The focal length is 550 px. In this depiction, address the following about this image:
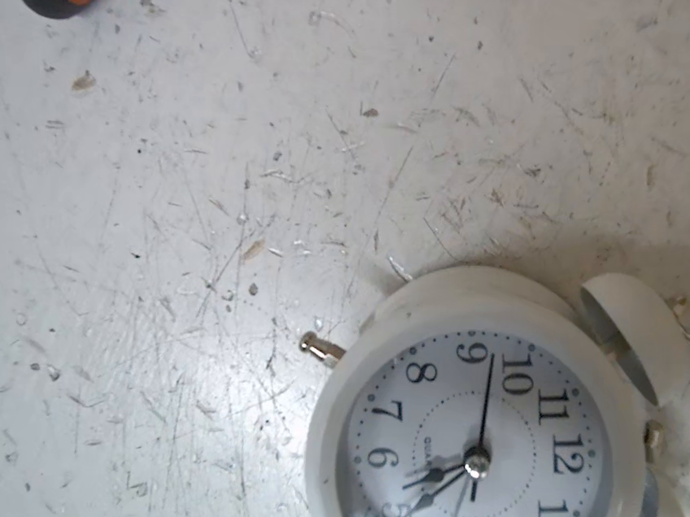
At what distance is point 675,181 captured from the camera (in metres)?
0.15

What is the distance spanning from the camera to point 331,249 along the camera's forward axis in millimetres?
180

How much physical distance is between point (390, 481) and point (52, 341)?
13.1cm

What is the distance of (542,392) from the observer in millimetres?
128

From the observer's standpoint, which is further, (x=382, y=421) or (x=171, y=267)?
(x=171, y=267)

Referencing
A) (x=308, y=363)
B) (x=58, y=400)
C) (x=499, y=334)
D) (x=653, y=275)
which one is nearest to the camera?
(x=499, y=334)

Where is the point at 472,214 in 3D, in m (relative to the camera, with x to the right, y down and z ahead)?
(0.041, -0.013, 0.167)

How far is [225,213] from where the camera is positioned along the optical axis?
0.19 meters

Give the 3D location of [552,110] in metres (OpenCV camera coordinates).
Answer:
(0.064, -0.043, 0.160)

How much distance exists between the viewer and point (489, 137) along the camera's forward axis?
16.6 cm

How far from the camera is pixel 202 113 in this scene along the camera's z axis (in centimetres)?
19.2

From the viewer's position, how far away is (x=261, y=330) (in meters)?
0.19

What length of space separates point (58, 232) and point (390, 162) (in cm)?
11.4

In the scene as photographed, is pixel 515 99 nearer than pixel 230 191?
Yes

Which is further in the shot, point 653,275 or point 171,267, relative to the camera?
point 171,267

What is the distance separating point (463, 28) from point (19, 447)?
19.8cm

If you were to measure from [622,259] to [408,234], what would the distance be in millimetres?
67

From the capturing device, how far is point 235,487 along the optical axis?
191 millimetres

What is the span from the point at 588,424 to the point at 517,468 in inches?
0.82

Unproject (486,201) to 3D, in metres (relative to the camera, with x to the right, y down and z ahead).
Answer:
(0.045, -0.017, 0.166)

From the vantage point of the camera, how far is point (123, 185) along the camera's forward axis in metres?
0.20

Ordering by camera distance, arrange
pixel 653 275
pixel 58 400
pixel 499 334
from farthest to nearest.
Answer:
pixel 58 400
pixel 653 275
pixel 499 334

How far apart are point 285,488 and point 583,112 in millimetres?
148
